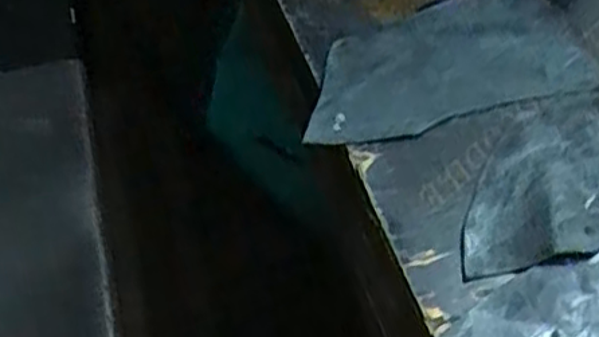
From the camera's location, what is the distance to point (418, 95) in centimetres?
42.8

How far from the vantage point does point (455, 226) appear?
0.381 m

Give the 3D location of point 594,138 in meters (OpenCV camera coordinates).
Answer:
(0.149, -0.015, 0.404)

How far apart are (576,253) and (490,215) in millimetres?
43

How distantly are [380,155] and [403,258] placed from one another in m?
0.063

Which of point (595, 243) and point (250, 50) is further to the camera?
point (250, 50)

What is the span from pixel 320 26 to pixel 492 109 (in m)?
0.111

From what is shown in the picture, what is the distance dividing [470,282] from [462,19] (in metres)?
0.170

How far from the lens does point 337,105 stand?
424 millimetres

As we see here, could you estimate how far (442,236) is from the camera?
37.9 cm

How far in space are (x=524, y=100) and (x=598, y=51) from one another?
0.060 meters

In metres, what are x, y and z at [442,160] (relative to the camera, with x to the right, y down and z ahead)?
(0.073, -0.004, 0.405)

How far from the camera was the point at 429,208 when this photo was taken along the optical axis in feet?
1.275

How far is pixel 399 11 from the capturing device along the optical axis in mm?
474

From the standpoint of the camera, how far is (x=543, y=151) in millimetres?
402

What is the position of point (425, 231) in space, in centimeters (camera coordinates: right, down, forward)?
(6.0, 3.0, 38.1)

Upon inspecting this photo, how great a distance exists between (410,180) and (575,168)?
81mm

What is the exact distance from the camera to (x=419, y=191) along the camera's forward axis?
0.395 meters

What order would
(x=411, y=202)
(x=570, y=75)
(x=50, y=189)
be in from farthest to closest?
(x=50, y=189)
(x=570, y=75)
(x=411, y=202)

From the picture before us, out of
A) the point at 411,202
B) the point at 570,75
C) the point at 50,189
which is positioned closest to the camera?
the point at 411,202

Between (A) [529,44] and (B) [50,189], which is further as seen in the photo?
(B) [50,189]

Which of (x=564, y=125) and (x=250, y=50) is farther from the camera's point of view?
(x=250, y=50)

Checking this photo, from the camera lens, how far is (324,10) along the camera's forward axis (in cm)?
47.2
